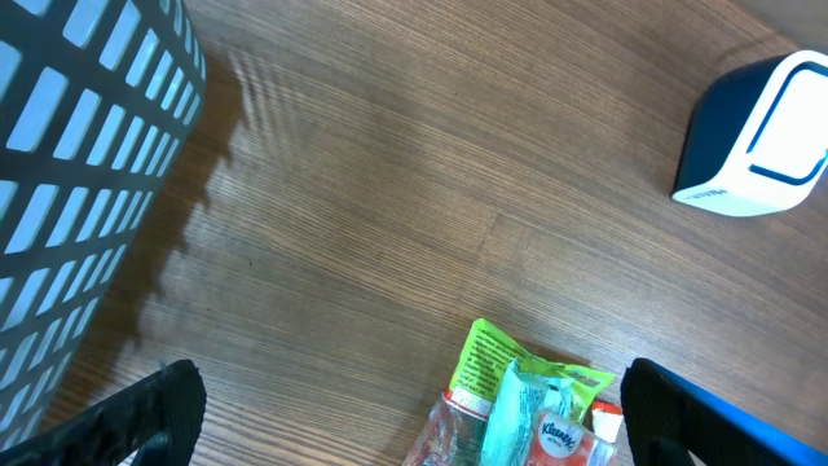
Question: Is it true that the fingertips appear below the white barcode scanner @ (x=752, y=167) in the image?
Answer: Yes.

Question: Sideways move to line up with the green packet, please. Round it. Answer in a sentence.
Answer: Seen from the wrist camera, the green packet is offset from the fingertips by 6 cm right.

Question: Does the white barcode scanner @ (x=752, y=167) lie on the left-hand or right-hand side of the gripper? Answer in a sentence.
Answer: With the gripper as reference, the white barcode scanner sits to the right.

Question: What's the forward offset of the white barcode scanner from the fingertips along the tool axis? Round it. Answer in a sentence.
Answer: Counting only the direction the gripper points, the white barcode scanner is ahead of the jaw tips by 25 cm.

